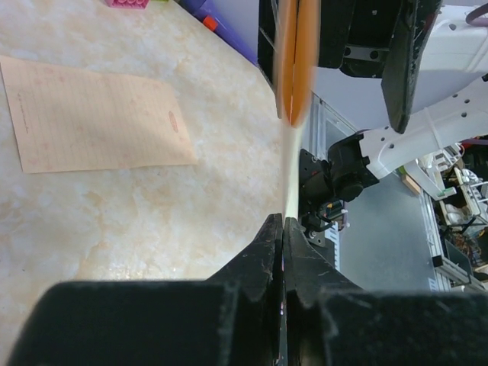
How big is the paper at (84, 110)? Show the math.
True size ~ 20.6 cm
Endpoints: (11, 114), (178, 106)
Size in pixels = sqrt((178 - 11)**2 + (114 - 106)**2) = 167 px
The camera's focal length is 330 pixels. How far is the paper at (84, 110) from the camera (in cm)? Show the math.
Distance from the camera = focal length * true size / size in pixels = 330 * 20.6 / 167 = 40.7 cm
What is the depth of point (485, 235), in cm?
354.6
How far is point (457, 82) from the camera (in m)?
0.761
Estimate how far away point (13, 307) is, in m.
0.278
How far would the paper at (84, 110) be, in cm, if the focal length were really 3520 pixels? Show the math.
Distance from the camera = focal length * true size / size in pixels = 3520 * 20.6 / 167 = 434.2 cm
